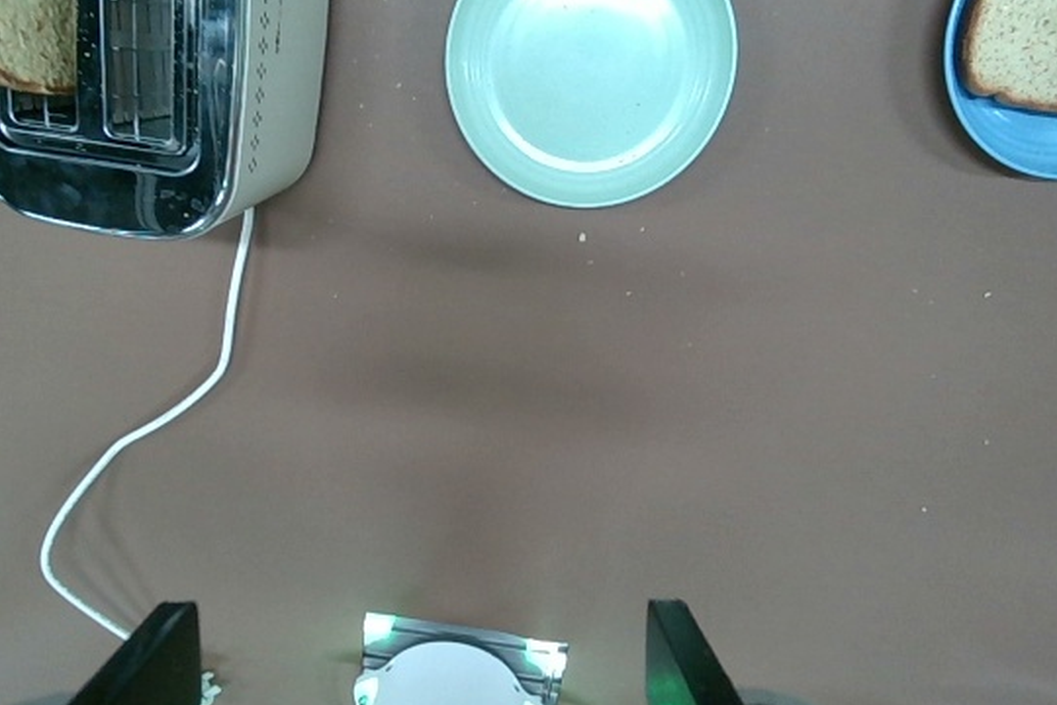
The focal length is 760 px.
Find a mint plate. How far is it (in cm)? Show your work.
Location: (590, 53)
Opposite edges: (445, 55), (736, 55)
Apparent size = 736 - 445 = 291 px
Physical size ≈ 19.9 cm
Distance = focal length * physical size / apparent size = 760 * 19.9 / 291 = 52.0 cm
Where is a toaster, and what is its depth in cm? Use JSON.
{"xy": [263, 28], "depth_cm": 40.8}
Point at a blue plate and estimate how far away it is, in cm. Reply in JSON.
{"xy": [1018, 147], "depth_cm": 52.8}
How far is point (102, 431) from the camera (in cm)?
67.7
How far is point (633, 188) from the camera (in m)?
0.550
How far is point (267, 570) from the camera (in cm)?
71.6
